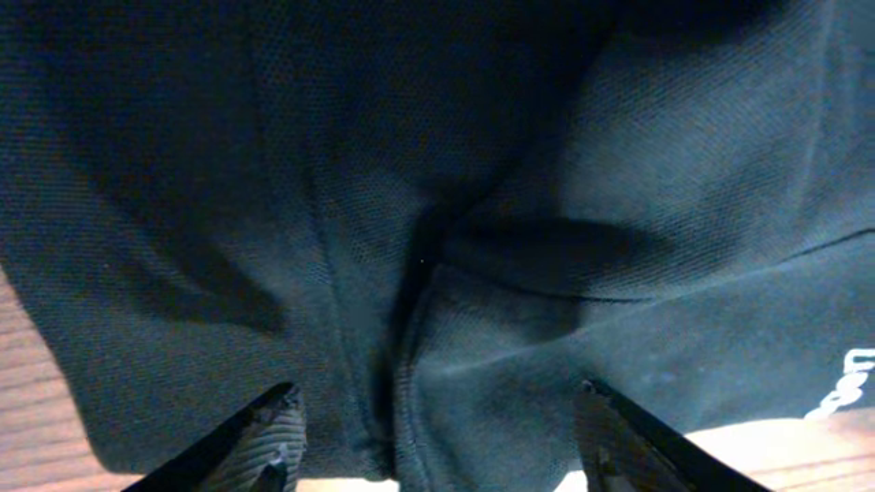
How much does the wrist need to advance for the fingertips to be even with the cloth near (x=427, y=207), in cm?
2.3 cm
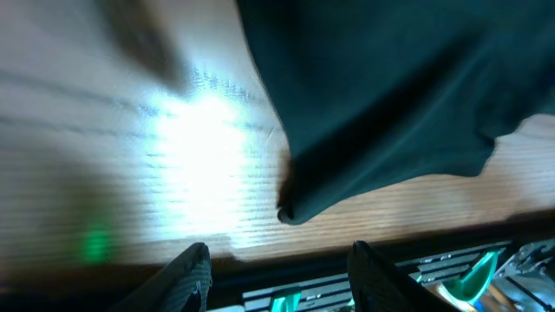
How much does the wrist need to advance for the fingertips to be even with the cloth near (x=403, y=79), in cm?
8.8 cm
